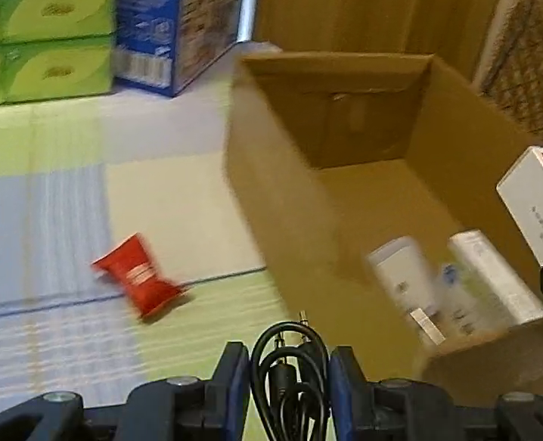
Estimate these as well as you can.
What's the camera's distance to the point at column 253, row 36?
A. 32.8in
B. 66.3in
A. 32.8in
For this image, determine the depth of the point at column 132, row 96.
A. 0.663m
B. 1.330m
A. 0.663m
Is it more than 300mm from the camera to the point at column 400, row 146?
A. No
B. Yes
B. Yes
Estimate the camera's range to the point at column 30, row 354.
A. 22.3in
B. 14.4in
B. 14.4in
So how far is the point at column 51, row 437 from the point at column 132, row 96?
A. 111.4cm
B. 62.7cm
B. 62.7cm
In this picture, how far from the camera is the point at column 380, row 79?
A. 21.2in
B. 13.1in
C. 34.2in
A. 21.2in
